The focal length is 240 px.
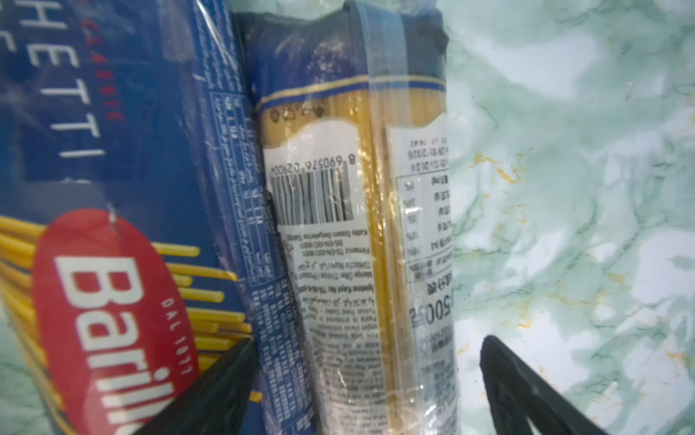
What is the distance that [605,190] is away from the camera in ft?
0.438

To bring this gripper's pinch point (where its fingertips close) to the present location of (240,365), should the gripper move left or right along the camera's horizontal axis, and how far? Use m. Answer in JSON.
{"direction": "left", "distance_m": 0.040}

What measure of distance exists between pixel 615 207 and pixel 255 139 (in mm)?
186

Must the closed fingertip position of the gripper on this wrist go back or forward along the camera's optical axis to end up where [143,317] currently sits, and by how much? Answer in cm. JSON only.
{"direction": "back", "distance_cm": 2.3}

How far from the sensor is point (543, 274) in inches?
5.31

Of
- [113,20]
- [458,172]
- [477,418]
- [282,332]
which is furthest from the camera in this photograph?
[477,418]

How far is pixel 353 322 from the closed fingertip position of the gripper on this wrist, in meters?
0.016

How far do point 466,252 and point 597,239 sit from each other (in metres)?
0.080

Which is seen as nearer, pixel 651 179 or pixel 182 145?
pixel 182 145

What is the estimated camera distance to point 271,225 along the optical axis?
0.088 metres

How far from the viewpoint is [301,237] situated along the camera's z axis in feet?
0.281

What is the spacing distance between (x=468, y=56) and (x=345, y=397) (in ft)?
0.476

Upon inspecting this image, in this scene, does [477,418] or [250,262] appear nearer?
[250,262]

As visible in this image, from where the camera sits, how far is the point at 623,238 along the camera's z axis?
14.0 centimetres

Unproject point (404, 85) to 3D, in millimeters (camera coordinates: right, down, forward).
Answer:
(13, -38, 79)

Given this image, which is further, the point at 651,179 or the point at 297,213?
the point at 651,179

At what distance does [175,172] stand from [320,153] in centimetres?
4.2

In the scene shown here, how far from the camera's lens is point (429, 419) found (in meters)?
0.096

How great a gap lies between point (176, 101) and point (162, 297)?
5.4cm

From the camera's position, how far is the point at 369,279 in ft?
0.275

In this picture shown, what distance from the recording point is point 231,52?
78 mm

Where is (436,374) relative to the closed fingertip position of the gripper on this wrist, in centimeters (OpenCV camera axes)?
(2.9, 0.9, 0.0)

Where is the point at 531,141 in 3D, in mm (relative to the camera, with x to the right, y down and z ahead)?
(83, -33, 122)

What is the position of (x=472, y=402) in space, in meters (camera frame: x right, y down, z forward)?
(0.061, 0.103, 0.140)

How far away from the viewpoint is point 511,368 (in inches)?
2.95

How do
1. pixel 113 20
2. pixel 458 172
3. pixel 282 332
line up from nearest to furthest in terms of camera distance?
pixel 113 20 < pixel 282 332 < pixel 458 172

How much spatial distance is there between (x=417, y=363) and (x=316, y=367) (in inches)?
1.57
